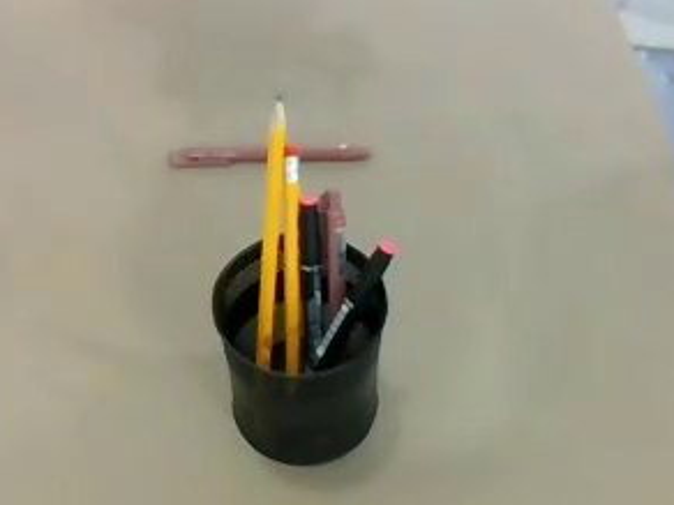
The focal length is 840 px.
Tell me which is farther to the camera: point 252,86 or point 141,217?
point 252,86

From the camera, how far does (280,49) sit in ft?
2.183

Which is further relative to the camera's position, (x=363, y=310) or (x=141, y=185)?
(x=141, y=185)

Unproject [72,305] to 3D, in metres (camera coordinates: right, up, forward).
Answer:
(-0.166, -0.031, 0.508)

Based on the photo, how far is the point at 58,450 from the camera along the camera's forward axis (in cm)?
44.7

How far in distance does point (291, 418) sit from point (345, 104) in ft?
0.963

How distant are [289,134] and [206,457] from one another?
0.837 ft

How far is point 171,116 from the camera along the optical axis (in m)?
0.615

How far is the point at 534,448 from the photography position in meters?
0.452

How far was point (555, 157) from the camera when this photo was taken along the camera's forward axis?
59.5 cm

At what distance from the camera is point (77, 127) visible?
609 millimetres

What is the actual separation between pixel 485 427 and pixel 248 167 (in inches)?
9.80

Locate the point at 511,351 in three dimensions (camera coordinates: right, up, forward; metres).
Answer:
(0.104, -0.058, 0.492)

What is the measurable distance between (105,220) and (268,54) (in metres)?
0.203

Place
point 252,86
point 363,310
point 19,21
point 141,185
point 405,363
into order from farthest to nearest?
point 19,21
point 252,86
point 141,185
point 405,363
point 363,310

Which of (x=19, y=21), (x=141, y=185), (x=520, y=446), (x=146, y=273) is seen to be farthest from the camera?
(x=19, y=21)

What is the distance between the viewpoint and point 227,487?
43.5 cm

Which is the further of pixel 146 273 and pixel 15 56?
pixel 15 56

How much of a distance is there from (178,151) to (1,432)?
23.9 cm

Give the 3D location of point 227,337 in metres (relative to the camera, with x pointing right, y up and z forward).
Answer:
(-0.051, -0.039, 0.385)

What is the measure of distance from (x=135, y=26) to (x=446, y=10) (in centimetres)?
26.7

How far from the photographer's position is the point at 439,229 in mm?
549

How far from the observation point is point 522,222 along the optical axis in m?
0.556
